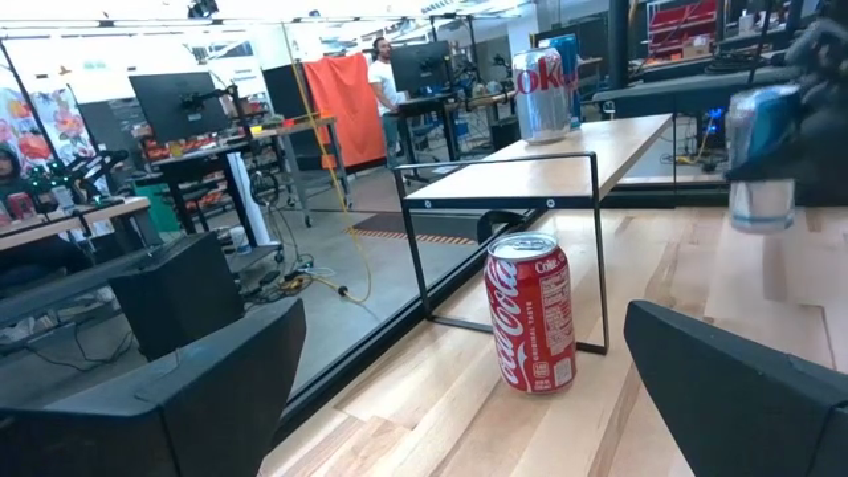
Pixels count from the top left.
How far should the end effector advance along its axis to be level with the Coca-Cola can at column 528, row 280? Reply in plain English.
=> 18.5cm ahead.
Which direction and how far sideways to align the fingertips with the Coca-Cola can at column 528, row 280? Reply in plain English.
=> Looks like 6.1cm right.
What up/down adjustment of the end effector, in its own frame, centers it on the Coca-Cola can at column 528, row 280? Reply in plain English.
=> You'd move 7.5cm down.
